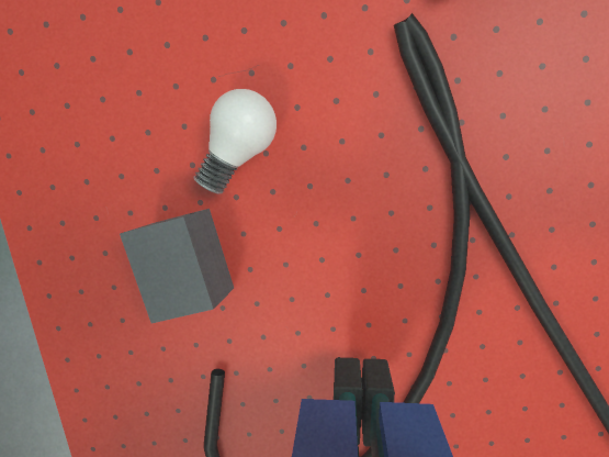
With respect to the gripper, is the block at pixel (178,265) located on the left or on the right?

My answer: left.

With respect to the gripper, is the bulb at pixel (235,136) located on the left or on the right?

My answer: left.

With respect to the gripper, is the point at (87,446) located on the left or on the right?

My answer: left.

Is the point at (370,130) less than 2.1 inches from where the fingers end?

no

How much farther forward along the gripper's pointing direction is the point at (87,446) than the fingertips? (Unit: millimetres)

24 millimetres forward.

